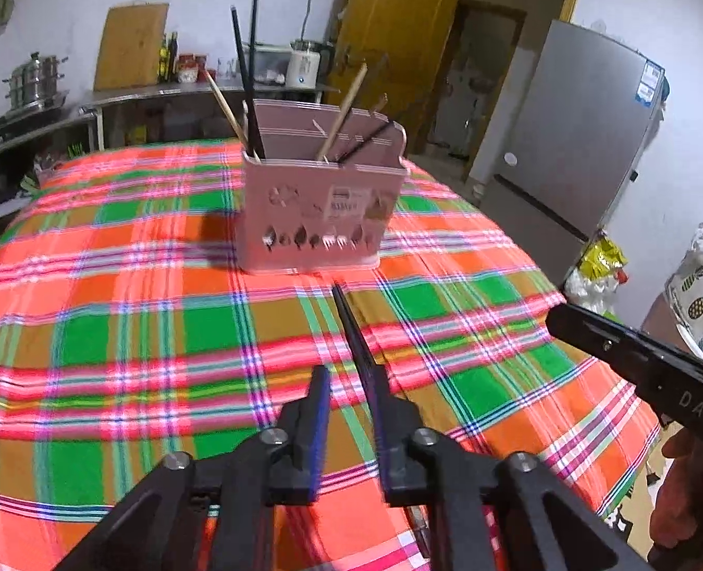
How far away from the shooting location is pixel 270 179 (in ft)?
0.772

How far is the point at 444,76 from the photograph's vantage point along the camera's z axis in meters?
2.880

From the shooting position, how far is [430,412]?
8.59 inches

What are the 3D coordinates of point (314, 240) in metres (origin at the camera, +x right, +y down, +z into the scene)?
(-0.034, -0.042, 0.293)

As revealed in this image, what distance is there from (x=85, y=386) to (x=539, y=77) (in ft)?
4.763

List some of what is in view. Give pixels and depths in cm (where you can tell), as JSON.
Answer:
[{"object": "yellow door", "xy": [398, 16]}, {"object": "black chopstick", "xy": [352, 323], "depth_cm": 26.7}, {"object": "cutting board", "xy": [130, 47]}, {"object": "plaid tablecloth", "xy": [96, 344], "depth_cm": 18.4}, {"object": "pink utensil holder", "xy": [320, 209], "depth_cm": 27.1}, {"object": "fridge", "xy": [576, 136], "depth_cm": 86.5}]

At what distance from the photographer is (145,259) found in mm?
259

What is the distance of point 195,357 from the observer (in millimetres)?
208

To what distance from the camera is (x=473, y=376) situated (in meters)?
0.250

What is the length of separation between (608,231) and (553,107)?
706 millimetres

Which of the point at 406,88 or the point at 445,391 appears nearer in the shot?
the point at 445,391

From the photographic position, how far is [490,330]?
11.86 inches

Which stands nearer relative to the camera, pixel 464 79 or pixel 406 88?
pixel 406 88

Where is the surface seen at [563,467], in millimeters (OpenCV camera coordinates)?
(175, 150, 190)

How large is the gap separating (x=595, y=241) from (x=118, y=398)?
1574 mm

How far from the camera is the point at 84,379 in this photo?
0.162m

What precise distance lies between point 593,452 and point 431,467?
269 millimetres

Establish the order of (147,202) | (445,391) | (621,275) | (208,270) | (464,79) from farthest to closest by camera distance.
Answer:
(464,79) → (621,275) → (147,202) → (208,270) → (445,391)
